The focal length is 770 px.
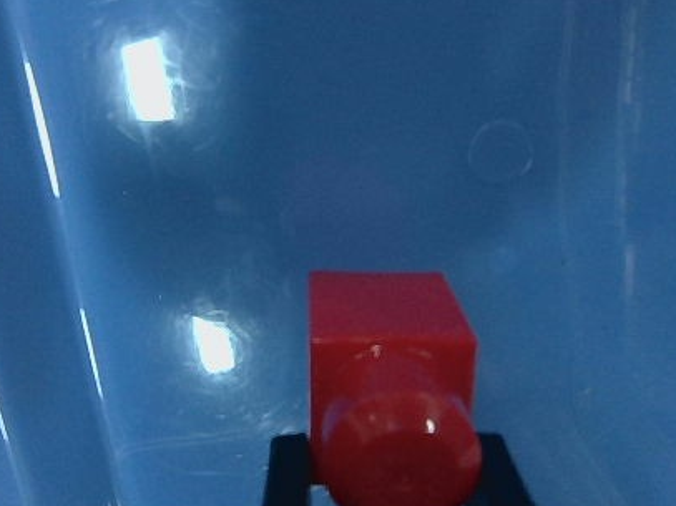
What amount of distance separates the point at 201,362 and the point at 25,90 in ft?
0.256

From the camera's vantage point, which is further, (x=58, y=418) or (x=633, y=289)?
(x=633, y=289)

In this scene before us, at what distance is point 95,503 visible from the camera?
197 millimetres

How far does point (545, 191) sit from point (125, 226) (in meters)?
0.102

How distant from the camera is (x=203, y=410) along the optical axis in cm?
20.2

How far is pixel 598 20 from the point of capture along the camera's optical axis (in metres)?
0.176

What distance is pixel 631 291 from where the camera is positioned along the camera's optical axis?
20.5 cm

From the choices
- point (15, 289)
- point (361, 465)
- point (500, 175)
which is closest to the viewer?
point (361, 465)

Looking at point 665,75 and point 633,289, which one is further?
point 633,289

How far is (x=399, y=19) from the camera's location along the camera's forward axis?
0.170 meters

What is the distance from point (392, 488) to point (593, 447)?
104 millimetres

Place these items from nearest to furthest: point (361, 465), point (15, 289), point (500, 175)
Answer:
point (361, 465)
point (15, 289)
point (500, 175)

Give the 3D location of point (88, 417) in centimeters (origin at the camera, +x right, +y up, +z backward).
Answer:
(-6.2, -4.1, -19.2)

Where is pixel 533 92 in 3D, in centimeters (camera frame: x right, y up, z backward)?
(4.6, 3.8, -18.1)

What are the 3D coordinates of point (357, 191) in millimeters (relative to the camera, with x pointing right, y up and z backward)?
(5, 15, -185)

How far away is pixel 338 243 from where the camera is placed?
0.189 meters

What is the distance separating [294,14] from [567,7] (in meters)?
0.063

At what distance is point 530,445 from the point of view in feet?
0.721

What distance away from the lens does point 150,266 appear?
0.607ft

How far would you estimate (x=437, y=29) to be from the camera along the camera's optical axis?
6.78 inches

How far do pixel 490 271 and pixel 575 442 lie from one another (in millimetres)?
61

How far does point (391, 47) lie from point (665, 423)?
13.5cm

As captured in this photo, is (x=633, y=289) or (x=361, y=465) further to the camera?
(x=633, y=289)
